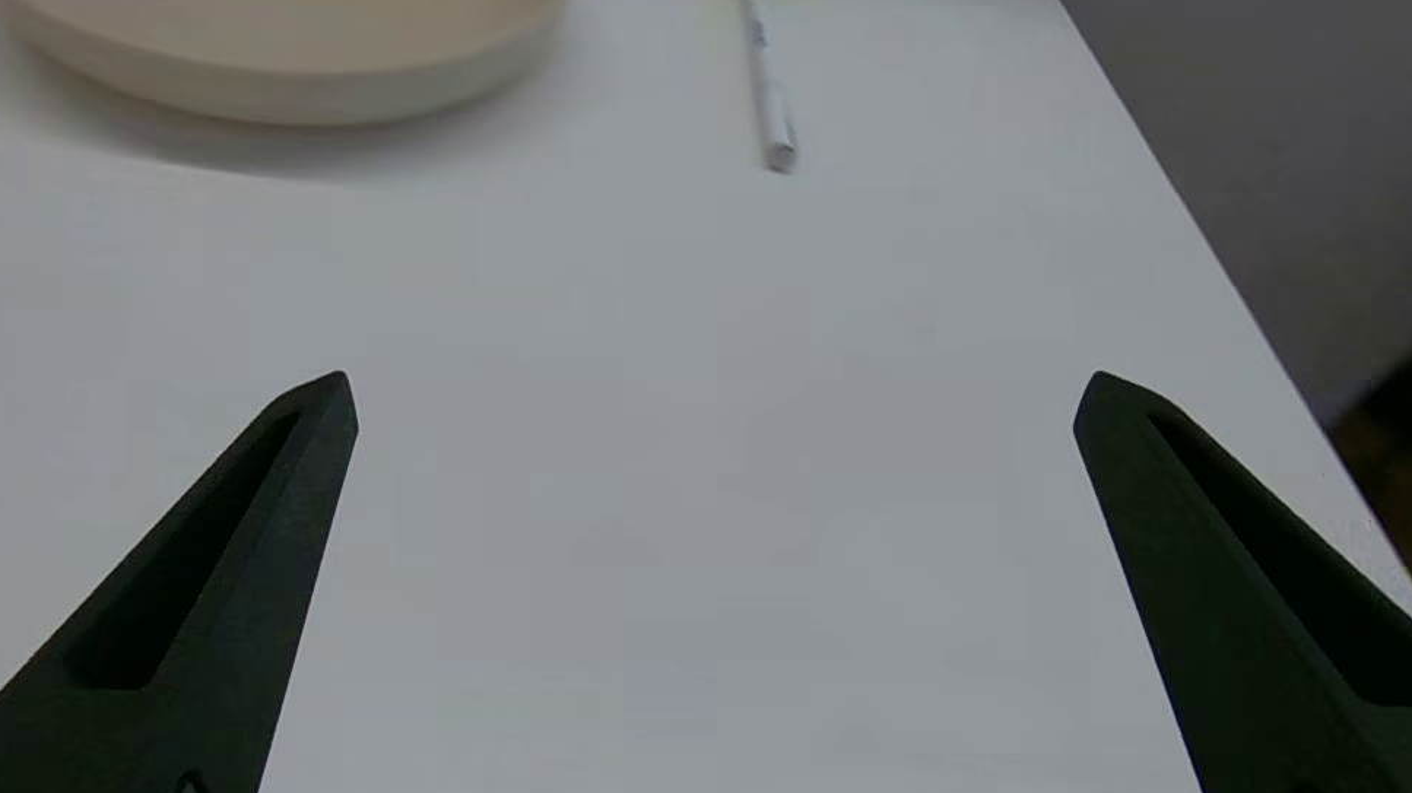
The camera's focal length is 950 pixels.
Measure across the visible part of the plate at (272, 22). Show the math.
Actual size: about 17.4 cm
Opposite edges: (13, 19), (561, 19)
Apparent size = 561 - 13 = 548 px
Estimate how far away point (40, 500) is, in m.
0.209
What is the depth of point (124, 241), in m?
0.265
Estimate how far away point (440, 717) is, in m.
0.194
